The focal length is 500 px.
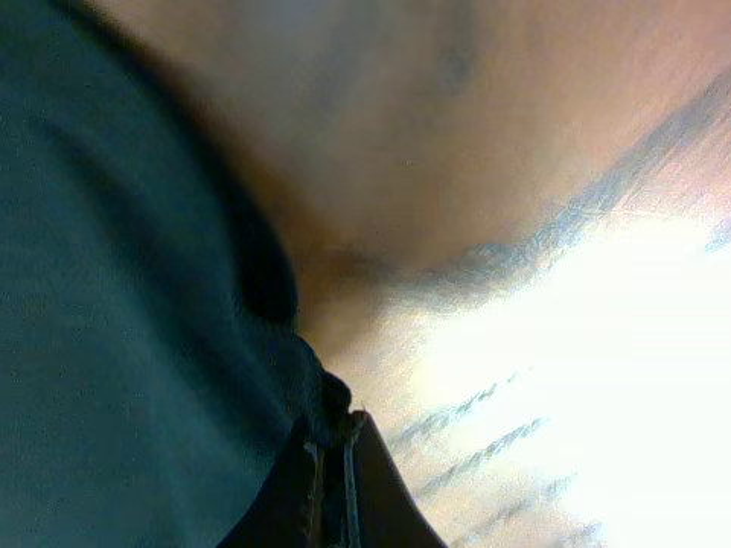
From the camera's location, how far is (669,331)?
11.0cm

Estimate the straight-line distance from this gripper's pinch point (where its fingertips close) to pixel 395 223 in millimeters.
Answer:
52

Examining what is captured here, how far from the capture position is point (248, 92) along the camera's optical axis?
11.3 cm

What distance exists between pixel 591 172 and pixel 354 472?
0.249 feet

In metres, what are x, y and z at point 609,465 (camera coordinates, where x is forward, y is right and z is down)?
(0.123, 0.059, 0.046)

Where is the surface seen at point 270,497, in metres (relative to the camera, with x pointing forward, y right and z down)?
(0.062, -0.012, 0.028)

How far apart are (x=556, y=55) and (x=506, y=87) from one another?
0.011m

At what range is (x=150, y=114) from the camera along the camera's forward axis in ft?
0.376

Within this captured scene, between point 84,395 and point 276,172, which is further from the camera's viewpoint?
point 84,395

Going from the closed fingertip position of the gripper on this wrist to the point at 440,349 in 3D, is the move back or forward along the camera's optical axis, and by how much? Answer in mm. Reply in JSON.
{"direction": "forward", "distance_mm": 28}

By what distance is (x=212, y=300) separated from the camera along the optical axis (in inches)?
5.09

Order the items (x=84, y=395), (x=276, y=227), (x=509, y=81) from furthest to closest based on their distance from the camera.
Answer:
(x=84, y=395) → (x=276, y=227) → (x=509, y=81)

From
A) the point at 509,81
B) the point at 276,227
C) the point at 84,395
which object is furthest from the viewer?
the point at 84,395

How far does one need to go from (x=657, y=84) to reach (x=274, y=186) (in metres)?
0.082

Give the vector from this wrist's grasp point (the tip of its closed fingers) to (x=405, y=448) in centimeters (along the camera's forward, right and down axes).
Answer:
(4.0, 1.7, 1.3)

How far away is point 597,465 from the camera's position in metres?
0.124

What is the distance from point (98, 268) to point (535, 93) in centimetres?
11.8

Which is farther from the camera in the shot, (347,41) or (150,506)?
(150,506)

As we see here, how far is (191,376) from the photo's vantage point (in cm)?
13.6

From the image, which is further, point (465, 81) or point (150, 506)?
point (150, 506)

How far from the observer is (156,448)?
15.2 centimetres

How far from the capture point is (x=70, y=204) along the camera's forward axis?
126mm

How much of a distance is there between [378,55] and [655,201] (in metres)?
0.064

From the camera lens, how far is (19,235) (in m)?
0.133

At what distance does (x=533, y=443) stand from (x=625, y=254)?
52mm

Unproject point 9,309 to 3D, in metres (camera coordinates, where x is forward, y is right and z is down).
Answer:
(0.142, -0.108, 0.011)

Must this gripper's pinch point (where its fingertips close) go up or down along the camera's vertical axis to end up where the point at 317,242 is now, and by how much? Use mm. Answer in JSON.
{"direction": "up", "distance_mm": 42}
